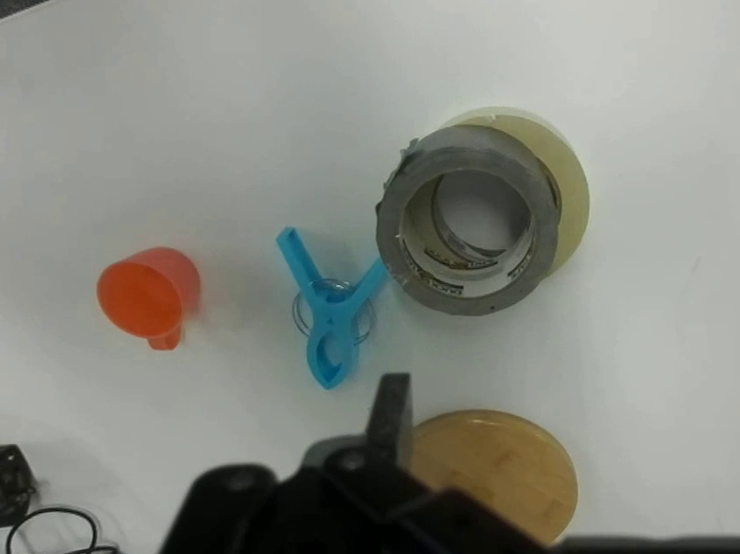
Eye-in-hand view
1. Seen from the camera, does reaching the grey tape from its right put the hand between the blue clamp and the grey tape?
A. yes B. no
B.
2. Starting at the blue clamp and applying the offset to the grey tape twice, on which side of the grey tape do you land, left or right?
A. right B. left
A.
